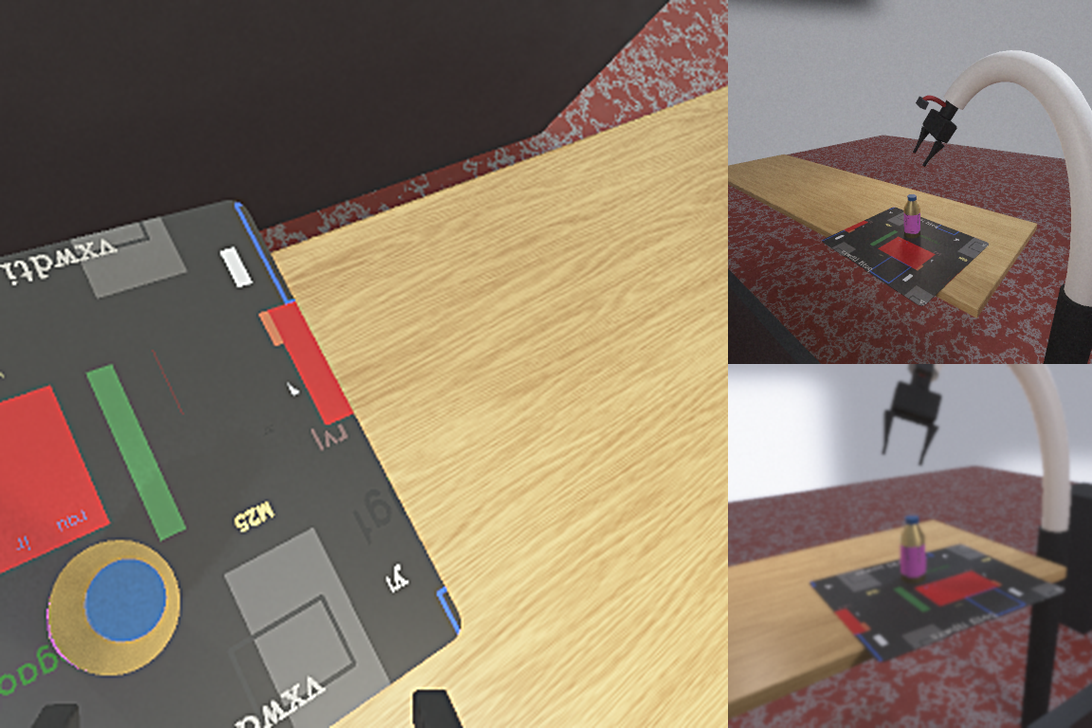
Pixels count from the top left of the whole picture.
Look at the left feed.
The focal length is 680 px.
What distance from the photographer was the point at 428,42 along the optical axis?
3.565 ft

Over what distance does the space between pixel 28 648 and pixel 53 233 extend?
0.751 metres

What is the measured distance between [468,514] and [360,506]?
0.277ft

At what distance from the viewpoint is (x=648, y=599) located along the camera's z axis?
53.8cm

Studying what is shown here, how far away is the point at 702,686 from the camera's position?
0.529 metres

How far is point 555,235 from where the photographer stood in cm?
64.7

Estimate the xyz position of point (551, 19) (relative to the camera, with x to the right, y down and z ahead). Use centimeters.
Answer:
(33.1, -61.7, 126.2)

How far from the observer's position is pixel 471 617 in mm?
471

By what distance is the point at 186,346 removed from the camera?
454mm

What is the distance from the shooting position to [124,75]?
75.5 centimetres

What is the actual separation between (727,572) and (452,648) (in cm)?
26.3

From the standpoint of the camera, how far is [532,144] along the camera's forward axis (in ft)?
6.040

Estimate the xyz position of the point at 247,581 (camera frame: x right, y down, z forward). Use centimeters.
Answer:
(-7.2, 13.4, 41.5)
